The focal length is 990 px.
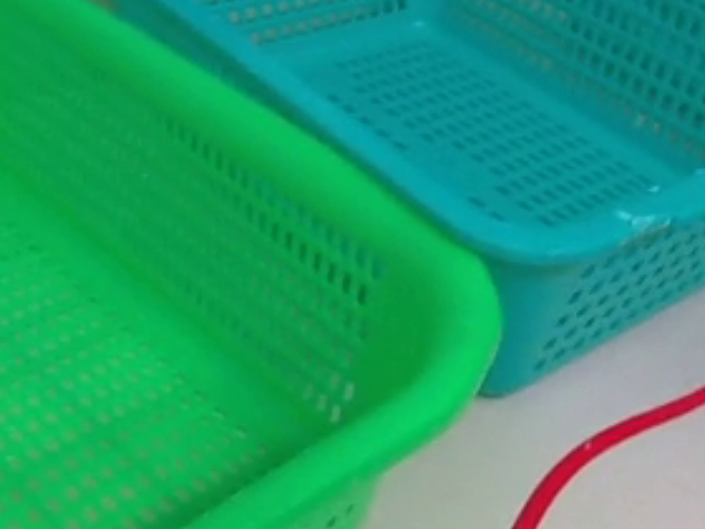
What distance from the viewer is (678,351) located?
401 mm

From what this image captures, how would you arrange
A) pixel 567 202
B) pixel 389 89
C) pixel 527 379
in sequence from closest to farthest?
pixel 527 379
pixel 567 202
pixel 389 89

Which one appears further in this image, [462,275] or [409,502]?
[409,502]

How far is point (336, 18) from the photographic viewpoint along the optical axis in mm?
601

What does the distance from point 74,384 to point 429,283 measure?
0.505 feet

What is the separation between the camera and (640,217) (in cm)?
29.4

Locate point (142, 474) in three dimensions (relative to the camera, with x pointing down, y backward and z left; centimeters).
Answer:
(7.1, -33.8, 7.0)

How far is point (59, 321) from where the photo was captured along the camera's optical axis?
397 mm

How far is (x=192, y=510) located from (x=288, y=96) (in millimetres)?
142

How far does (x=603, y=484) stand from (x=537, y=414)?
0.128 feet

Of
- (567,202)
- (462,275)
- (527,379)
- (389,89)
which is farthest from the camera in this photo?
(389,89)

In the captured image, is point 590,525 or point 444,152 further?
point 444,152

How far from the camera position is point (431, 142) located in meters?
0.520

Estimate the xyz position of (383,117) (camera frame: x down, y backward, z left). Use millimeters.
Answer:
(-79, -537, -18)

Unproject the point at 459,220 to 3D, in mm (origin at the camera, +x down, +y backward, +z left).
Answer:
(-13, -291, -32)

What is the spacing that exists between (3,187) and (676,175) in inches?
12.82

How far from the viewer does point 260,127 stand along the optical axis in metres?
0.340

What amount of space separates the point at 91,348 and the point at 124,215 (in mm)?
56

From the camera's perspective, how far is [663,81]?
1.653 feet

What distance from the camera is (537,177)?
0.498 m

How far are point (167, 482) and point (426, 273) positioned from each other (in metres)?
0.119

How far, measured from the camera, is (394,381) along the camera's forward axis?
0.300 m
